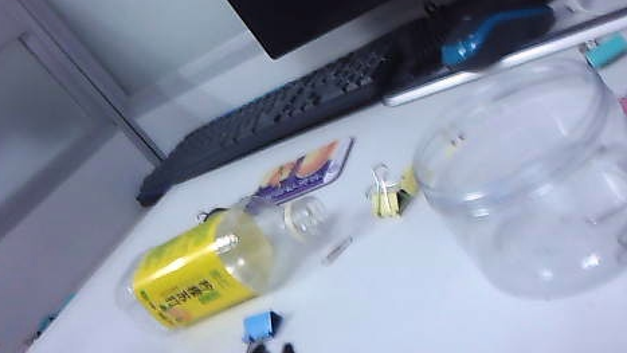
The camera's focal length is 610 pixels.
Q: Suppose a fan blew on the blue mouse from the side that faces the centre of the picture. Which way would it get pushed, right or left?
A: right
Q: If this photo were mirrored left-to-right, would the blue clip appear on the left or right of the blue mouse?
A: right
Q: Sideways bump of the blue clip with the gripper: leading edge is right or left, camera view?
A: left
